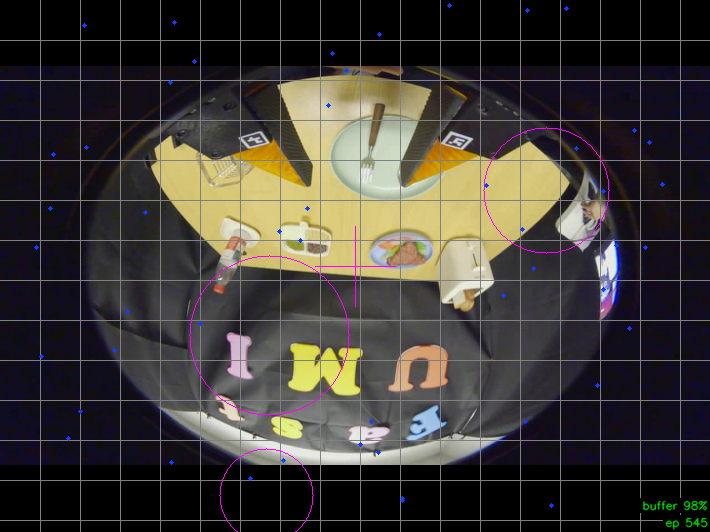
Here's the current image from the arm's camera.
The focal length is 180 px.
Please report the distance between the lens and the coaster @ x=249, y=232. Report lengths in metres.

0.494

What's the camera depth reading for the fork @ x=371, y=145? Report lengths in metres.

0.239

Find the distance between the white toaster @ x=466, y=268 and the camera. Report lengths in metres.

0.391

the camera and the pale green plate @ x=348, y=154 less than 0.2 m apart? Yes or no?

no

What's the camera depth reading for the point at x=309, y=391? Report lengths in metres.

0.643

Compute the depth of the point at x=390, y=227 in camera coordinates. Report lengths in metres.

0.470

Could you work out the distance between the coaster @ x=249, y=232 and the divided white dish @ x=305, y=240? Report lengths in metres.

0.188

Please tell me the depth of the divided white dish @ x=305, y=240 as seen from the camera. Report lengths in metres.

0.522

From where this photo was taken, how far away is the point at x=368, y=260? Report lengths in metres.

0.663

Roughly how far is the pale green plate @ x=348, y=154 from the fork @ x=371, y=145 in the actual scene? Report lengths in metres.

0.045

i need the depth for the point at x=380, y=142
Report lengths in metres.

0.233

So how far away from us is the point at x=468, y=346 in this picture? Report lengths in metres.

0.676

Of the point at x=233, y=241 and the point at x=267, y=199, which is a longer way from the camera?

point at x=233, y=241

